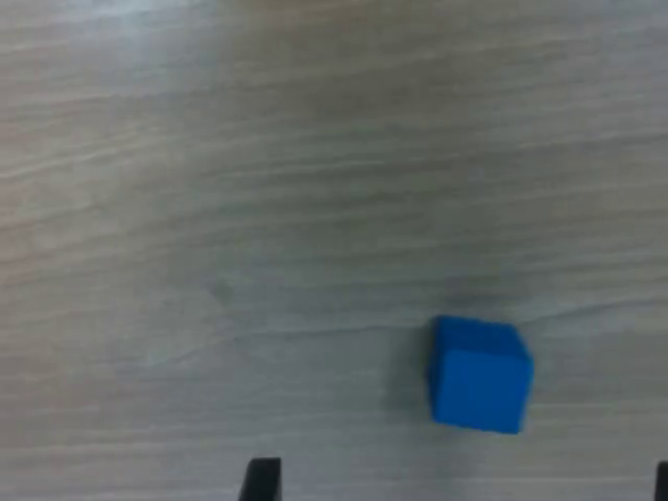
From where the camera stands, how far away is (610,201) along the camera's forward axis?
0.644 ft

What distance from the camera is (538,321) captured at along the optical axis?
0.683 feet

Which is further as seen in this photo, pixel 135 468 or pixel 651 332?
pixel 135 468

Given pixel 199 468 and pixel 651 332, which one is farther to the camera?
pixel 199 468

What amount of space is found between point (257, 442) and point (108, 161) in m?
0.109

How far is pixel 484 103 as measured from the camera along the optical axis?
190 millimetres

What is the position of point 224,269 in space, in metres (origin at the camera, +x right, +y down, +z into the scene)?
(-0.036, 0.006, 0.210)

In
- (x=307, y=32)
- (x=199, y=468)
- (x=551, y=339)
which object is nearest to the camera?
(x=307, y=32)

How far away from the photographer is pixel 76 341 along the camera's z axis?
22.1 cm

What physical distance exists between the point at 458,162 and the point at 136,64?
10.2cm

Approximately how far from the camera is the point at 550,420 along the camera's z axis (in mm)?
218

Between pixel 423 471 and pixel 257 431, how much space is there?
0.060 metres

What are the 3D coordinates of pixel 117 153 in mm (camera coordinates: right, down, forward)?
(-68, -31, 202)

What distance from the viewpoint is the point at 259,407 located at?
0.224 metres

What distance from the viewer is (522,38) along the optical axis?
0.185 m

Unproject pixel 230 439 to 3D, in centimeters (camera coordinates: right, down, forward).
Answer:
(-3.7, 6.7, 22.8)

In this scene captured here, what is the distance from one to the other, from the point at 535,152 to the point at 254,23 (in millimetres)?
92

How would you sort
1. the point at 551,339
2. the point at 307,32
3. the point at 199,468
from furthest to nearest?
1. the point at 199,468
2. the point at 551,339
3. the point at 307,32

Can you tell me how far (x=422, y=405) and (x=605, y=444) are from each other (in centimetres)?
6.3

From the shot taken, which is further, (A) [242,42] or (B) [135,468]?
(B) [135,468]

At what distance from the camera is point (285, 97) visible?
194 millimetres

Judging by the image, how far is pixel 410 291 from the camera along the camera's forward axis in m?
0.208
